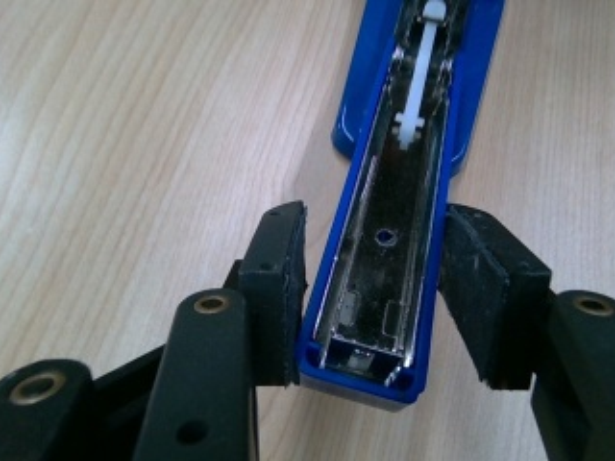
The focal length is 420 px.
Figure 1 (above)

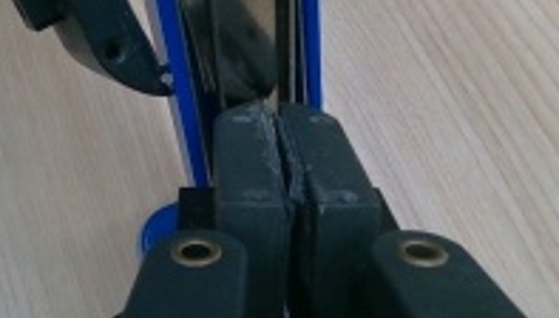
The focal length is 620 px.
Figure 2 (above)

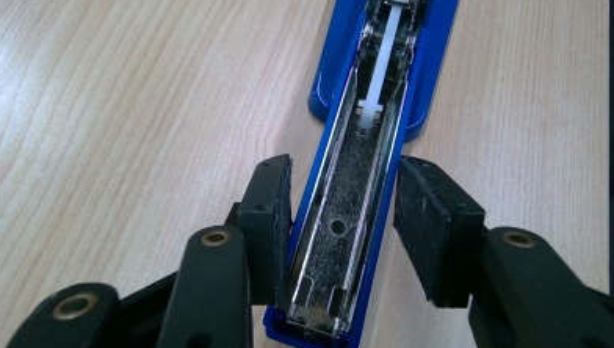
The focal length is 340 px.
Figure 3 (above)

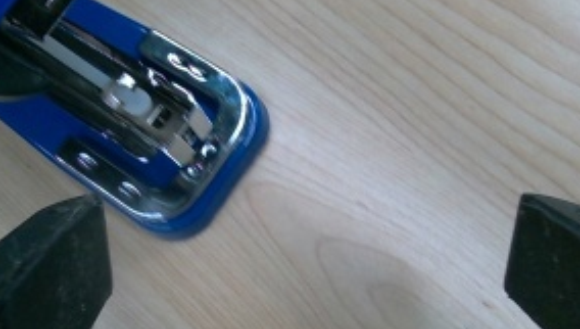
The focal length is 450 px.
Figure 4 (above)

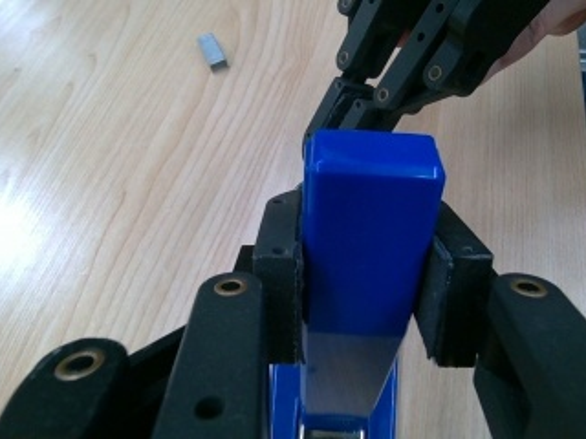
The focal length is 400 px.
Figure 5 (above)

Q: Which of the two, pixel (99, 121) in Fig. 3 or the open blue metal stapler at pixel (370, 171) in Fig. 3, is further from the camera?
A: pixel (99, 121) in Fig. 3
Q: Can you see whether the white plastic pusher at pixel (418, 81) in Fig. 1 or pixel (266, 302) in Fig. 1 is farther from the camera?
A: the white plastic pusher at pixel (418, 81) in Fig. 1
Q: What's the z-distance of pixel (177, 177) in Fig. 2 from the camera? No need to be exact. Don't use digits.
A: seventeen centimetres
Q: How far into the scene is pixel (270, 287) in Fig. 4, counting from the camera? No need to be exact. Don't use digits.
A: fourteen centimetres
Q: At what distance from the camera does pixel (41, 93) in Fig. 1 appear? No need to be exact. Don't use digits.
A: seventeen centimetres
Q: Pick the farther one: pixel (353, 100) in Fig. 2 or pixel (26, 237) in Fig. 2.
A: pixel (353, 100) in Fig. 2
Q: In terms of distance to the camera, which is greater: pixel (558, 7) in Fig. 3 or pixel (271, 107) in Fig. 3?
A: pixel (558, 7) in Fig. 3
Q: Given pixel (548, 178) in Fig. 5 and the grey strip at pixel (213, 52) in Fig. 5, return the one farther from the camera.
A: the grey strip at pixel (213, 52) in Fig. 5
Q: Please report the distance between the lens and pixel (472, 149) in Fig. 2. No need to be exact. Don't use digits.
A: eighteen centimetres
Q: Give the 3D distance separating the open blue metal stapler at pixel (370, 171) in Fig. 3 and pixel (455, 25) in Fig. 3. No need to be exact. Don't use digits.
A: eleven centimetres
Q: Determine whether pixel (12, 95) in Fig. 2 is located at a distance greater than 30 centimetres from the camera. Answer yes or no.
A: no
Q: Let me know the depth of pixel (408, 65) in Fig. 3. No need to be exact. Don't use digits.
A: twelve centimetres
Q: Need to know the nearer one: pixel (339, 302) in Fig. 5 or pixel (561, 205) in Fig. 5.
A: pixel (339, 302) in Fig. 5
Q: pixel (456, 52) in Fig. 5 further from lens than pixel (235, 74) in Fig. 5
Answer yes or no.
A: no
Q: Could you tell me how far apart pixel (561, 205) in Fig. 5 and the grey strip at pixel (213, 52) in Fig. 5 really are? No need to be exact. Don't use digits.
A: twenty-four centimetres
